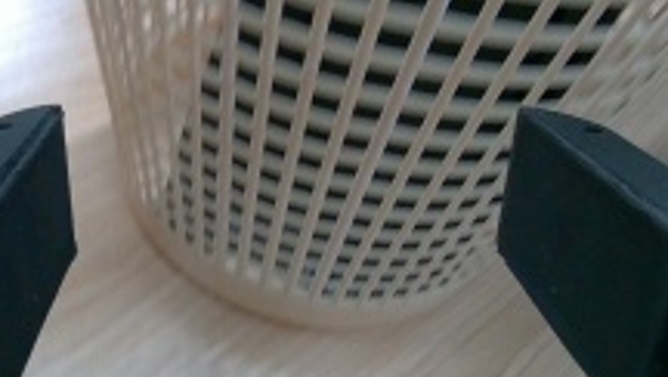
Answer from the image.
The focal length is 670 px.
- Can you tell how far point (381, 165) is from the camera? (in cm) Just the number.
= 19.7
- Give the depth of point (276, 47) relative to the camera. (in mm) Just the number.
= 175
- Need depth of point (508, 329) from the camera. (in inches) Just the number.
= 11.9
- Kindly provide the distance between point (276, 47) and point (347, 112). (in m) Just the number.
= 0.026
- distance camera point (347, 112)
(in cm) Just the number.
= 18.3
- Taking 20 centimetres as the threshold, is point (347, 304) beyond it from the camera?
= yes
